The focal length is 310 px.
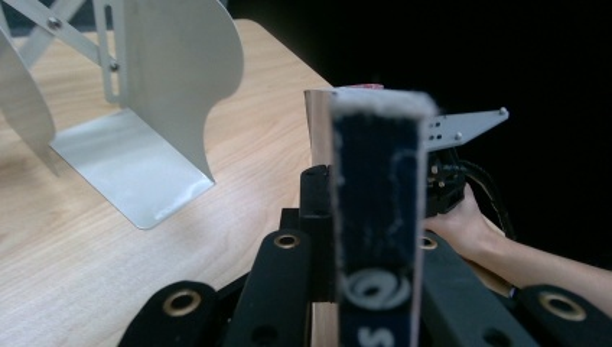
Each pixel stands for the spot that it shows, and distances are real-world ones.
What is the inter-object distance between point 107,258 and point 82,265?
16 millimetres

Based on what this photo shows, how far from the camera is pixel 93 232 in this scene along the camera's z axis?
251mm

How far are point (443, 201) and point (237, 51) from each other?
228 mm

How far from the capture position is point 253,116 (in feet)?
1.365

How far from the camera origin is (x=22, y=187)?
0.829ft

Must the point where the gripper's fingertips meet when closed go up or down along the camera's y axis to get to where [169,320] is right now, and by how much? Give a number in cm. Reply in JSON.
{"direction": "down", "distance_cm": 1.9}

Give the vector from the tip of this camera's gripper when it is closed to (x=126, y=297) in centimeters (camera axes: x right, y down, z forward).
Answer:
(-14.4, 8.6, 11.9)

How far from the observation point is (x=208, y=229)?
290 millimetres

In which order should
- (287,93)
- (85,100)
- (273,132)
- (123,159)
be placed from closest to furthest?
(123,159) < (85,100) < (273,132) < (287,93)

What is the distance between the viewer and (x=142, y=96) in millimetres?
316

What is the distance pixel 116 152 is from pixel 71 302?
0.142m

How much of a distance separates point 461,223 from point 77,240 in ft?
1.111

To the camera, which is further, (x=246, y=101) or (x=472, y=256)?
(x=246, y=101)

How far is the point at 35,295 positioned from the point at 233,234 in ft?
0.477

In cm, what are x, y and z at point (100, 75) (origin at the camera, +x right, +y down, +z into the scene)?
(-23.5, -11.2, 35.6)

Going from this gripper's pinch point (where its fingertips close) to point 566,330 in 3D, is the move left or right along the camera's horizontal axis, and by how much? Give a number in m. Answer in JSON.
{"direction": "right", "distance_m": 0.034}

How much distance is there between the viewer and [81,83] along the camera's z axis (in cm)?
34.0

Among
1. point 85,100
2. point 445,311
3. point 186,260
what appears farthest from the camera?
point 85,100

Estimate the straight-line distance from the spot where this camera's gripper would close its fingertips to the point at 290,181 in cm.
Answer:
25.5

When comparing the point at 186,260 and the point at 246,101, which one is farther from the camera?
the point at 246,101

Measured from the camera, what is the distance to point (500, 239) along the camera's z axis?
31.6 centimetres

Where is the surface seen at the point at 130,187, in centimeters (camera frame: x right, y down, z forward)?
(-16.1, 1.3, 28.7)

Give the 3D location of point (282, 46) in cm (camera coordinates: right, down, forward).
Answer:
(-4.2, -22.9, 56.7)

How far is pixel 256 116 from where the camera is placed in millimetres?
418

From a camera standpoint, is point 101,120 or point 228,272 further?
point 101,120

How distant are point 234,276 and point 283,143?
0.187 metres

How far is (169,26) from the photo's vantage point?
0.815 feet
